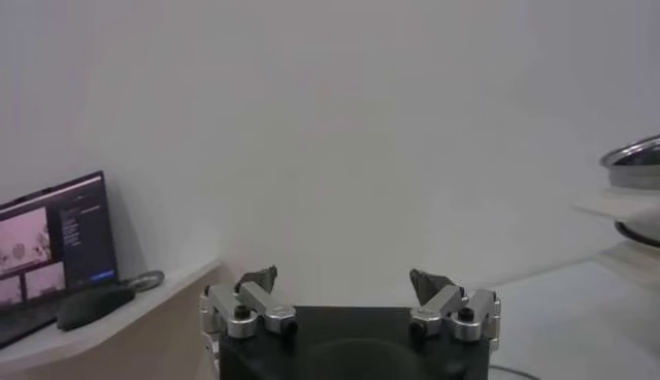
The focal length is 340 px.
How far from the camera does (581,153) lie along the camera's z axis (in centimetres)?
59.2

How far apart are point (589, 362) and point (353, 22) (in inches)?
24.66

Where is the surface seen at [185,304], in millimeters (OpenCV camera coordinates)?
(-328, 252, 756)

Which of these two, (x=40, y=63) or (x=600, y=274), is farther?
(x=40, y=63)

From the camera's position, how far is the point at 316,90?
662 mm

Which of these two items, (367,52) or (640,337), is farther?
(367,52)

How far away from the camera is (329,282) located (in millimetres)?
699

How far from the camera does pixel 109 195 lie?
771 millimetres

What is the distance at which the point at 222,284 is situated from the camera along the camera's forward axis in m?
0.743

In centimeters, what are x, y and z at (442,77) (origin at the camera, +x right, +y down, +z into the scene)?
(20.3, -20.7, 61.8)

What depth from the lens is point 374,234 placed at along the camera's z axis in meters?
0.673

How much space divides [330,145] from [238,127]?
19.6cm

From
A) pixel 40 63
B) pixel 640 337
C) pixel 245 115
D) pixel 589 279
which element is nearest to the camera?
pixel 640 337

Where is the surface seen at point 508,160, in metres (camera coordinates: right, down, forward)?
(0.323, -0.056, 0.615)

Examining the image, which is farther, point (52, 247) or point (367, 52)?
point (52, 247)

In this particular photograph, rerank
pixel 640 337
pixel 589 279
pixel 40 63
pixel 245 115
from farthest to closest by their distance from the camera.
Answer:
pixel 40 63 → pixel 245 115 → pixel 589 279 → pixel 640 337

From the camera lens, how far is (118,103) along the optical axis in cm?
74.2

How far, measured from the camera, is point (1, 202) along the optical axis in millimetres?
823

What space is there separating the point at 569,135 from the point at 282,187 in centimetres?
53.9

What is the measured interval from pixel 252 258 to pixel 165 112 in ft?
1.196

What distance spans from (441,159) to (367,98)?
0.181m

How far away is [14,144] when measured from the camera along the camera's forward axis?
0.802 m

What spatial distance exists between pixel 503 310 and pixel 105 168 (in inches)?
33.75
